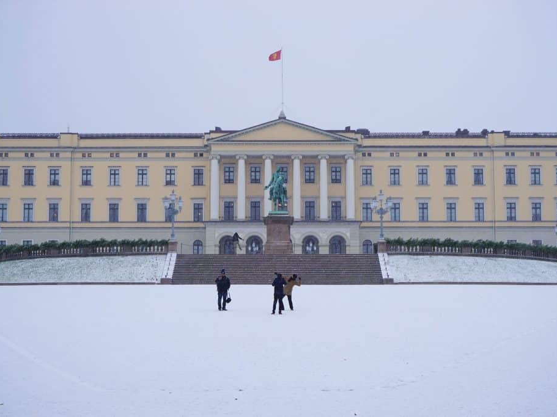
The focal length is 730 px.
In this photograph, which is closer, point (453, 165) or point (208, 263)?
point (208, 263)

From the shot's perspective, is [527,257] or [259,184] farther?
[259,184]

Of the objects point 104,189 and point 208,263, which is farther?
point 104,189

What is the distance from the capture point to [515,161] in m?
69.1

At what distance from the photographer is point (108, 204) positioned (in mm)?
69387

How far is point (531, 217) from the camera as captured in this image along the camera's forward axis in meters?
68.8

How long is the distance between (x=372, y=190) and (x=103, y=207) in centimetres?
2549

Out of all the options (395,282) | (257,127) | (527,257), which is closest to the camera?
(395,282)

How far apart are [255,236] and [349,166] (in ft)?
34.6

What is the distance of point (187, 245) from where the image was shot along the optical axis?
68.1 meters

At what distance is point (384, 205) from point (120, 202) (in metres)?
24.8

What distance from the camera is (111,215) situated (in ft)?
227

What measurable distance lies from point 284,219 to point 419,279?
1094 centimetres

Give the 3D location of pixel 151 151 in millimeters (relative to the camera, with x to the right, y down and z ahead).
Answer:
(-11973, -5379, 69431)

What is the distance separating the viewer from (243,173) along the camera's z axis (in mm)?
66640

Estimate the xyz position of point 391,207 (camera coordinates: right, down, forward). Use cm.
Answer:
(1053, -6, 6820)

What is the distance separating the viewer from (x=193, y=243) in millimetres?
68287

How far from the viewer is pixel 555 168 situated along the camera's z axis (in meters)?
69.1

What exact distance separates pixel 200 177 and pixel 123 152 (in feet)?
25.4

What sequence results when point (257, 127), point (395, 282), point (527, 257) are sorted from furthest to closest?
point (257, 127)
point (527, 257)
point (395, 282)

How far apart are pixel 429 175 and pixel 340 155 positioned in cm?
902

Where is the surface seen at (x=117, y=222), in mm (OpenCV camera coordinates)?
(-15160, 1321, 68945)

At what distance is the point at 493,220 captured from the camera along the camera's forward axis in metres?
68.6
